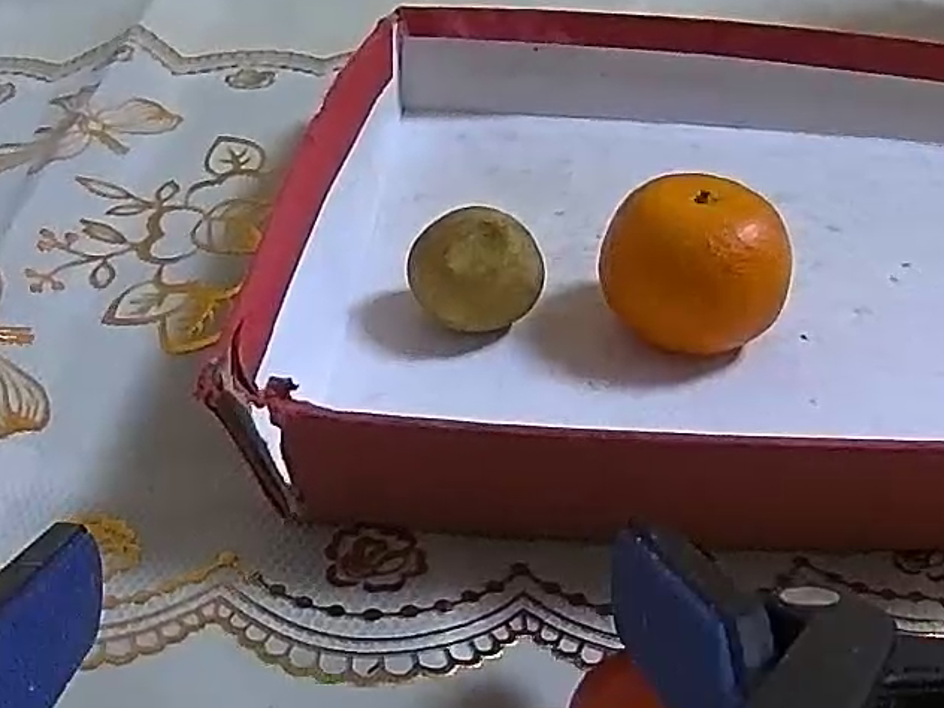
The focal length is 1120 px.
the small brown-green round fruit at x=472, y=262 est. width (centimeters) = 2.8
straight-line distance the orange at x=696, y=256 to the small brown-green round fruit at x=472, y=262 (centimeters) = 4.8
